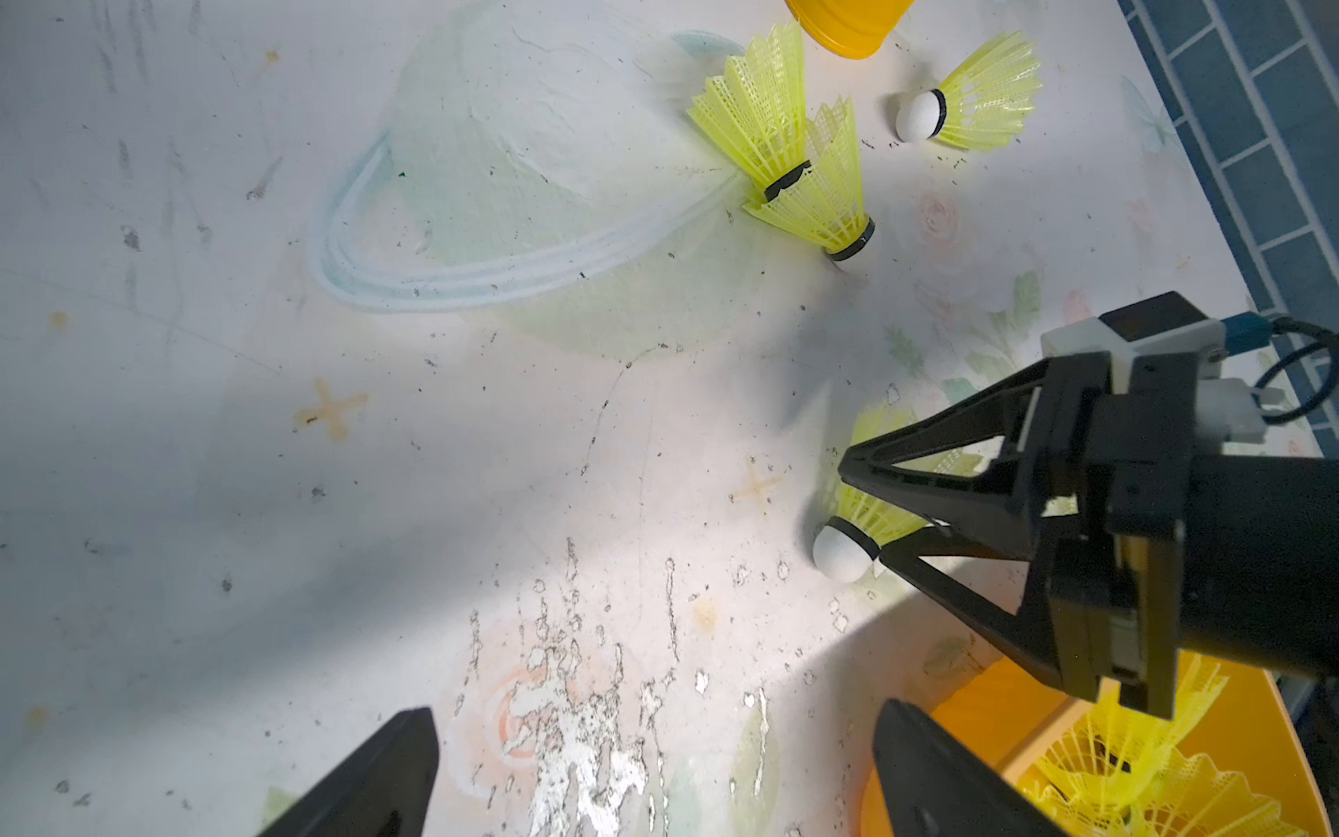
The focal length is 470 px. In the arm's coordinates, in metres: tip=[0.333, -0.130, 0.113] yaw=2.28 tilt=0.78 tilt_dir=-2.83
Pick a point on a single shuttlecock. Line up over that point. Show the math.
Single shuttlecock: at (964, 102)
Where the gripper would land: (563, 642)
Offset right in the picture ~ 0.242 m
Offset up in the picture ~ 0.304 m
Picture right, in the arm's axes = (cos(yaw), sin(yaw)) = (cos(2.28), sin(2.28)) = (-0.651, 0.759)
Picture up, in the arm's axes = (-sin(yaw), cos(yaw)) = (-0.759, -0.651)
Move = offset right * picture right + offset up * picture up = 0.242 * (-0.651, 0.759) + 0.304 * (-0.759, -0.651) = (-0.388, -0.014) m
Goal = tip + move = (0.333, -0.130) + (-0.388, -0.014) = (-0.055, -0.144) m
Length of the move = sqrt((-0.388)**2 + (-0.014)**2) = 0.388 m
Already lined up (within 0.02 m)? 0.388 >= 0.02, so no
